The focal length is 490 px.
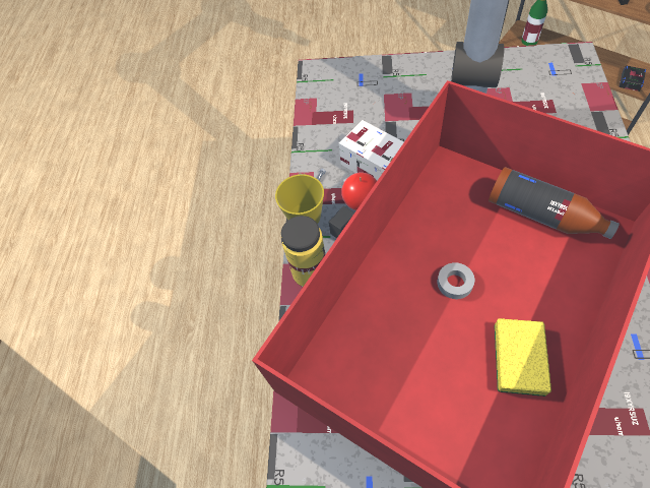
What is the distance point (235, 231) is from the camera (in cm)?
180.2

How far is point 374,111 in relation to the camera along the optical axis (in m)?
1.102

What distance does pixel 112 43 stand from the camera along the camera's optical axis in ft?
7.988

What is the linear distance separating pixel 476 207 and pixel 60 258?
1.540 meters

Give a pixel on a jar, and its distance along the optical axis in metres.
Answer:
[303,247], 0.771 metres

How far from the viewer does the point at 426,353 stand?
2.666 ft

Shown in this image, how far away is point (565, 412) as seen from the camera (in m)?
0.713

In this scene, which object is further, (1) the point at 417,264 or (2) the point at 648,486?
(1) the point at 417,264

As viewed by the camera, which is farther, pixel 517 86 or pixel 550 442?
pixel 517 86

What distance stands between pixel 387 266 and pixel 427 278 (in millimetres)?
74

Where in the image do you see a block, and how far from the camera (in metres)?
(339, 221), 0.907 metres

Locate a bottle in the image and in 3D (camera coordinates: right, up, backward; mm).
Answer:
(548, 204), at (392, 68, -862)

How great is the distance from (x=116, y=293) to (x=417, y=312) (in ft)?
4.079

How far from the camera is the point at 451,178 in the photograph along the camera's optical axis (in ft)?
3.234

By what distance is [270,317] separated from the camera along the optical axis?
63.66 inches

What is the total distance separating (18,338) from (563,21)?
254.0 cm

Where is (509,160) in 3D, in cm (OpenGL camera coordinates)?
(35.7, 16.2, -95.2)

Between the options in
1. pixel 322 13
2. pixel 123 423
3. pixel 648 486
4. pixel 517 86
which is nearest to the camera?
pixel 648 486

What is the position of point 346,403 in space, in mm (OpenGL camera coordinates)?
(35, -253, -784)

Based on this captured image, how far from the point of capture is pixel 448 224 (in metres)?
0.933
